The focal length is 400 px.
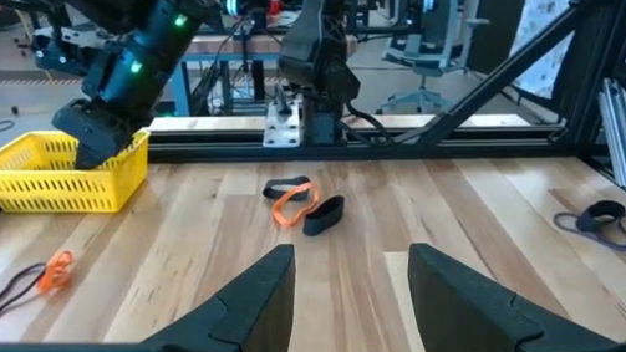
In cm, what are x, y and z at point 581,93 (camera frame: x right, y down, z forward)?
(35.9, -11.0, 53.3)

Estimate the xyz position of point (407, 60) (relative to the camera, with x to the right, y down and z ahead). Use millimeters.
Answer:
(681, -829, 2918)

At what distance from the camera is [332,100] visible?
1.686ft

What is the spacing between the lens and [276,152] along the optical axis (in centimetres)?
55.1

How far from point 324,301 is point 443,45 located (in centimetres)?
280.2

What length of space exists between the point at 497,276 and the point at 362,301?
124mm

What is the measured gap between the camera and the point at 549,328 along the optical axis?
0.197 feet

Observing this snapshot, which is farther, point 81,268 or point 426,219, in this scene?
point 426,219

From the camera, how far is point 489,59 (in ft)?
11.741

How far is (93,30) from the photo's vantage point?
0.377 m

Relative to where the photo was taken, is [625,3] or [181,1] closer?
[181,1]

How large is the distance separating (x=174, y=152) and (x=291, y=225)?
0.228 meters

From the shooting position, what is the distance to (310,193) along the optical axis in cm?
46.7

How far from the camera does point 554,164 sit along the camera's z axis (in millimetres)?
544

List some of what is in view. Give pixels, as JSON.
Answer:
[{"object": "black band", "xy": [324, 218]}]

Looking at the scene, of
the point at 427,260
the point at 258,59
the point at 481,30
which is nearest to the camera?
the point at 427,260

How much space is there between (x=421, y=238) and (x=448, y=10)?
2.600m

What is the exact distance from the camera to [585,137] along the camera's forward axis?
1.804 feet
